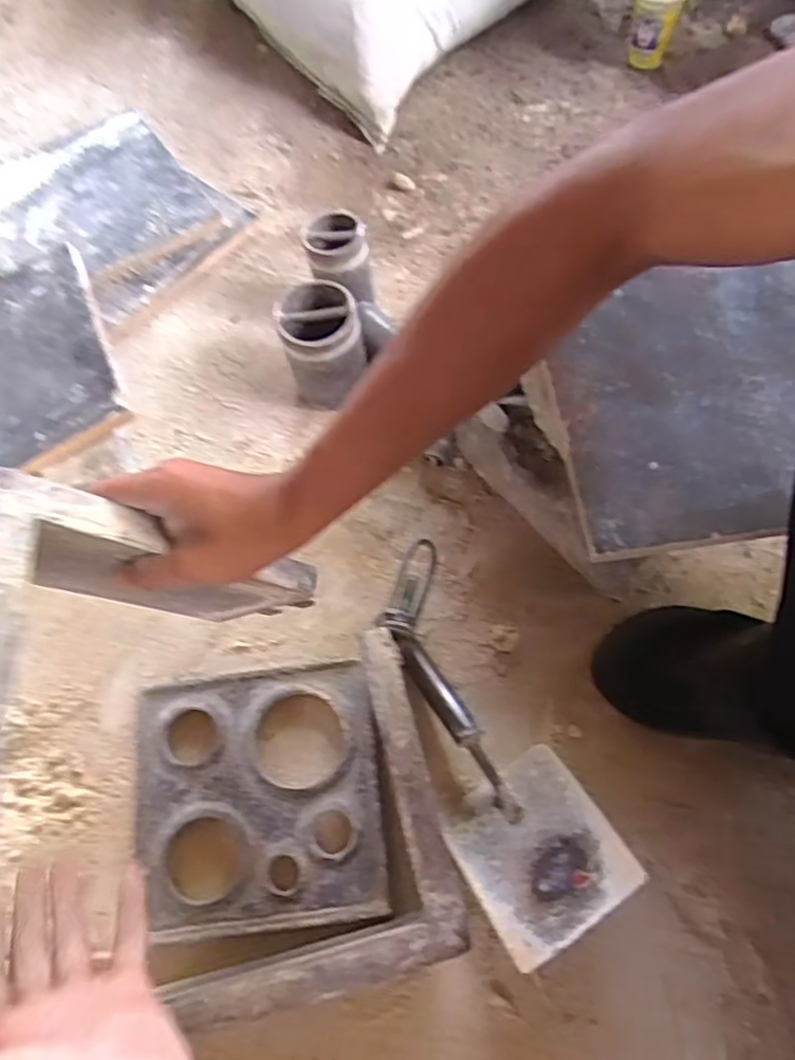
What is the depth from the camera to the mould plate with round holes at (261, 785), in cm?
58.9
